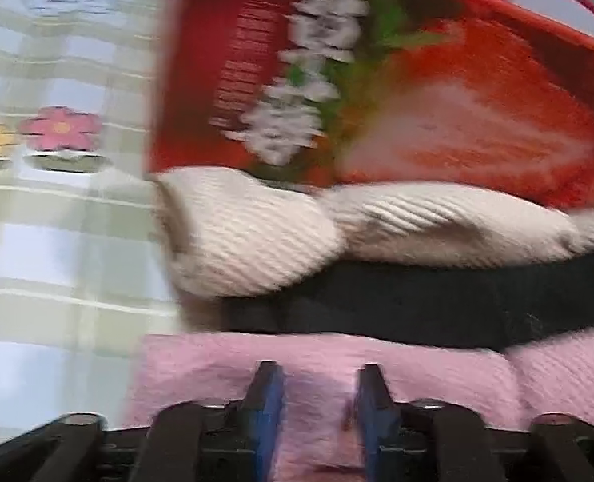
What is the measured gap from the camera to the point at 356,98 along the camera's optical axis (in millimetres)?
266

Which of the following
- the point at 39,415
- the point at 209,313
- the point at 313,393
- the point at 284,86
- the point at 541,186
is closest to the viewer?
the point at 313,393

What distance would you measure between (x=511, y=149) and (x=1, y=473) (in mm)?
285

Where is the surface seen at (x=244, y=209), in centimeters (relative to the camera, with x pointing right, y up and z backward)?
(-1.9, 1.1, -21.9)

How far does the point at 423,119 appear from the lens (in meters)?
0.279

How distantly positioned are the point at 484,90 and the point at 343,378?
176mm

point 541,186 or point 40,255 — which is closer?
point 40,255

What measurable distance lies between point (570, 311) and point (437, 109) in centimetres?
11.3

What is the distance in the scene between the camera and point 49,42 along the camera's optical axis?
13.89 inches

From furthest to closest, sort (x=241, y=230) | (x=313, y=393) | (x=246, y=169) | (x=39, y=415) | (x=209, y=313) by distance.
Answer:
(x=246, y=169) > (x=209, y=313) > (x=241, y=230) > (x=39, y=415) > (x=313, y=393)

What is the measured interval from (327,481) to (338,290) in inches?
3.46

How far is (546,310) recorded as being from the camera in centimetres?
23.6

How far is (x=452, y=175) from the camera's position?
1.006 feet

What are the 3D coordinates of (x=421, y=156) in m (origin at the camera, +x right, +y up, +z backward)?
(0.062, 0.043, -0.294)

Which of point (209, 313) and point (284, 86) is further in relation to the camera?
point (284, 86)

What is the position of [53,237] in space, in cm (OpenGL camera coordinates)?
(-10.2, 0.1, -23.6)

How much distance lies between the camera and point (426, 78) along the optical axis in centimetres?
26.3

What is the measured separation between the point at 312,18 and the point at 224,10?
3.6cm

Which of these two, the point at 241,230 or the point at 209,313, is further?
the point at 209,313

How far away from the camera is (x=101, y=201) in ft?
0.856

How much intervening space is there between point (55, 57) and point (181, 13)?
15.8 centimetres

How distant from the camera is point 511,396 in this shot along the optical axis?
0.592ft

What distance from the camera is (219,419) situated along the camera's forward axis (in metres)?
0.100
